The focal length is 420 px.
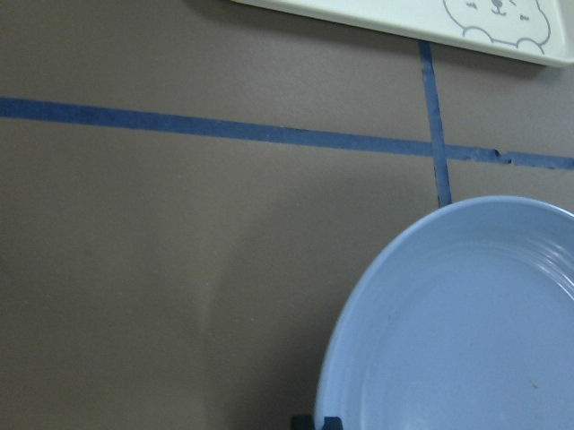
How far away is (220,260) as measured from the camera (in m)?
0.205

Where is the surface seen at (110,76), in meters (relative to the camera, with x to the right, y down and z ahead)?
(-0.088, -0.070, 0.207)

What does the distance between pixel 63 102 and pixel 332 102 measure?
0.142 metres

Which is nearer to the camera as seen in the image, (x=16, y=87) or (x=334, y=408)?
(x=334, y=408)

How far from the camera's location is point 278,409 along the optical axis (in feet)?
0.650

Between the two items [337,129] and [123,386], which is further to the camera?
[337,129]

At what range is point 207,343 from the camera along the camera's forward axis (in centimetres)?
19.4

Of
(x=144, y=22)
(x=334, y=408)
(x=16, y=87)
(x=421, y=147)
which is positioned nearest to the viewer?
(x=334, y=408)

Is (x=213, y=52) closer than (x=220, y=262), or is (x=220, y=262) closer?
(x=220, y=262)

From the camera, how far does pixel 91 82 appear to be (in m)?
0.203

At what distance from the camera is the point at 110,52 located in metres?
0.210

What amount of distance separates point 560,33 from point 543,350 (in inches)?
10.23

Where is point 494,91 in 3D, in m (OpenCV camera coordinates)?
(0.146, -0.089, 0.294)

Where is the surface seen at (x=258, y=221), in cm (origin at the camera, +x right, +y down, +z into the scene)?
(-1.5, 0.2, 21.6)

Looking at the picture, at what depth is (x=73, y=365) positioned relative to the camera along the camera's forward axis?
17.5 cm

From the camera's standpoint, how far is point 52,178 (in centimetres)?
18.8

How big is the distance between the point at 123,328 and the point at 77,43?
141 mm

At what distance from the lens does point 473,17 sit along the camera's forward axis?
302 millimetres

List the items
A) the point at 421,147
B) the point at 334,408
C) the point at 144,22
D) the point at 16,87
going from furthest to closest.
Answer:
the point at 421,147 → the point at 144,22 → the point at 16,87 → the point at 334,408

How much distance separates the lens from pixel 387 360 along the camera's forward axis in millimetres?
190

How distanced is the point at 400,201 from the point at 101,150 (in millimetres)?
164

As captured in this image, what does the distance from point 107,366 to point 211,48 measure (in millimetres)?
168

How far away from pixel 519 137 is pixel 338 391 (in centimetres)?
22.6
